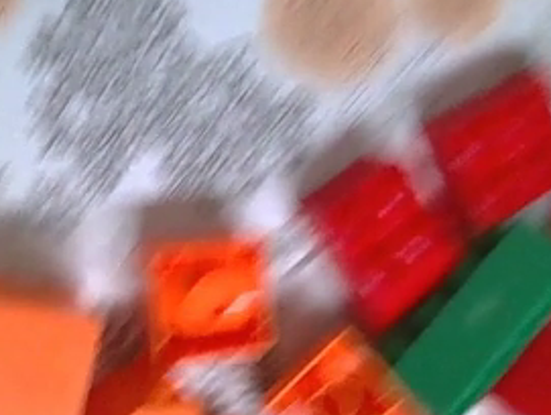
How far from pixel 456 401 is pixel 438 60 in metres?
0.10

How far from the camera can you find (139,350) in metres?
0.23

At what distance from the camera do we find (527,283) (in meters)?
0.24

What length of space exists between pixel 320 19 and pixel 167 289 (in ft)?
0.30

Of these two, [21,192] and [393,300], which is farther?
[393,300]

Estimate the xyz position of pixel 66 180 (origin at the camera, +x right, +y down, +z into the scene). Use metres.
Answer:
(-0.057, -0.007, 0.211)

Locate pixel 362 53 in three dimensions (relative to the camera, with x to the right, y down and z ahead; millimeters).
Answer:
(25, -46, 241)

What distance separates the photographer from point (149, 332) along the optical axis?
0.23 m

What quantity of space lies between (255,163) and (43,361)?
84 mm

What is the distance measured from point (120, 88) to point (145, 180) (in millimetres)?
26

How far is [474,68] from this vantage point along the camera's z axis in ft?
0.84

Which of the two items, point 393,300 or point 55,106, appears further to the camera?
point 393,300

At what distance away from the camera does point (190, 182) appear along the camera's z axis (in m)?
0.23

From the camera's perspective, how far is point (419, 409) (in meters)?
0.23

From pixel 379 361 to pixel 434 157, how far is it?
2.47 inches

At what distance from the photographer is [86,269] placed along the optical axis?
0.709 feet

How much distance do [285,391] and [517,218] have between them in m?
0.09

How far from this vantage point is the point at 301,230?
0.24m

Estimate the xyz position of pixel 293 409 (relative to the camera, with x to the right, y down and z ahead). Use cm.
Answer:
(0.4, 5.7, 22.9)

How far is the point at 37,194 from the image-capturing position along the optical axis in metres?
0.21
